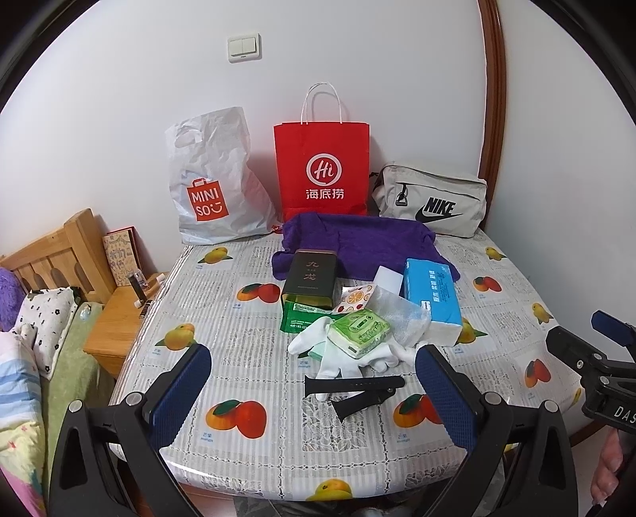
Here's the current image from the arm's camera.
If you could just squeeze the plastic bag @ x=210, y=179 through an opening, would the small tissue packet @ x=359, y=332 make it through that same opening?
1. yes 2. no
1
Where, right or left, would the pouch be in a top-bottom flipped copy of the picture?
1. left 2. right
2
